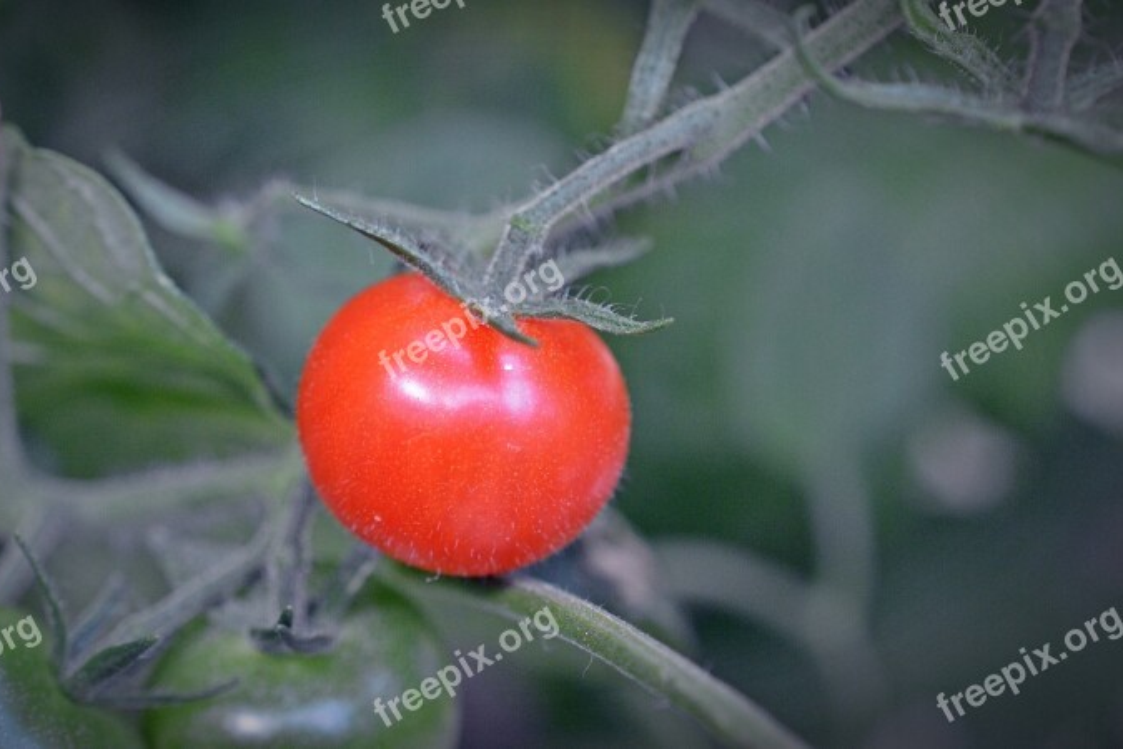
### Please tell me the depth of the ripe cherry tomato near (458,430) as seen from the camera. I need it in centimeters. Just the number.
16.5

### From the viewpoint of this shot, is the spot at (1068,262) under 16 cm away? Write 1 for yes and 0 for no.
0

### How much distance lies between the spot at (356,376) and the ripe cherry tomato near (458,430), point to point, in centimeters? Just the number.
1.0

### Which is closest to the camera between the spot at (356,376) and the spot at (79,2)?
spot at (356,376)

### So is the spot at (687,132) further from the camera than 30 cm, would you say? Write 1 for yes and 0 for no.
0

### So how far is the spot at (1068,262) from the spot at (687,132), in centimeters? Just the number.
9.3

